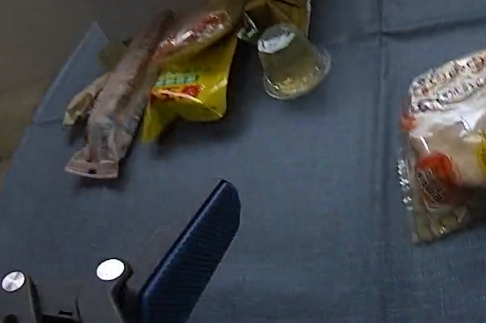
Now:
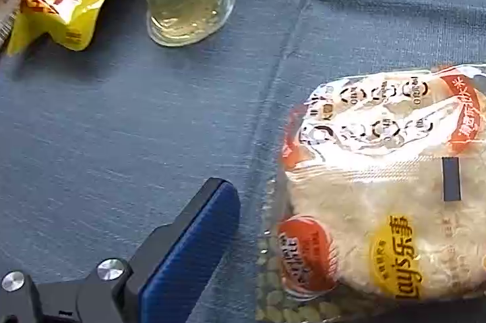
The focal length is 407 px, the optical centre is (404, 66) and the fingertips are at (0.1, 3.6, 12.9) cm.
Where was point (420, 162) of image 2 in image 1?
out of view
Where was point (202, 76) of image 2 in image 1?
[324, 109]
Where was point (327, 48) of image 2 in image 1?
[408, 64]
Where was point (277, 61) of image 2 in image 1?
[378, 83]
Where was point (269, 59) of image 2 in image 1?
[370, 83]
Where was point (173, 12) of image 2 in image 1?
[287, 73]
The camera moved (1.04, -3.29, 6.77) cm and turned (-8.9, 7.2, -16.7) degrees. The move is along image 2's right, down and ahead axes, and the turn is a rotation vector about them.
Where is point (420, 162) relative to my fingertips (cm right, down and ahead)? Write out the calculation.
In image 1: out of view, so can't triangulate
Depth by eye ≈ 11.3 cm
Right of the camera = (x − centre x) × depth ÷ focal length = (420 − 404) × 11.3 ÷ 407 = 0.4 cm
Down from the camera = (y − centre y) × depth ÷ focal length = (162 − 66) × 11.3 ÷ 407 = 2.7 cm
From the fingertips = (right, down, depth) − fingertips = (0.4, 2.7, 11.3) − (0.1, 3.6, 12.9) = (0.3, -0.9, -1.6) cm
Would the fingertips close on that exact spot? maybe
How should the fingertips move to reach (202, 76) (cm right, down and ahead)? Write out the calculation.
In image 1: (324, 109)
Lens distortion: too large to triangulate
Depth by eye ≈ 15.3 cm
Right of the camera ≈ -8.3 cm
Down from the camera ≈ 0.4 cm
From the fingertips = (right, down, depth) − fingertips = (-8.3, 0.4, 15.3) − (0.1, 3.6, 12.9) = (-8.4, -3.2, 2.4) cm
Would the fingertips close on that exact spot? no
